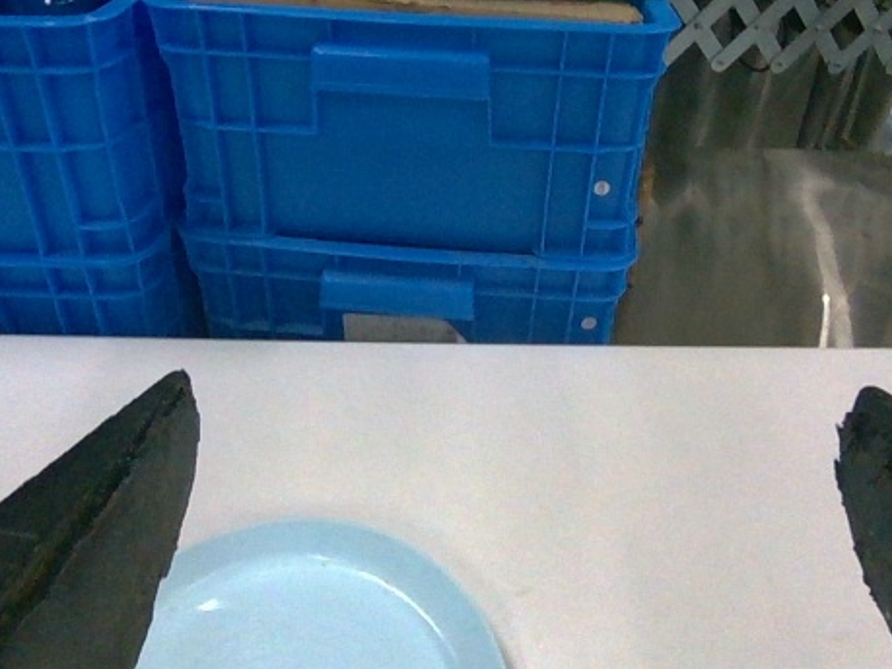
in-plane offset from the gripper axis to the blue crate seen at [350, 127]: 7.5 centimeters left, 12.0 centimeters down
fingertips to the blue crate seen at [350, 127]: 39.6 centimeters
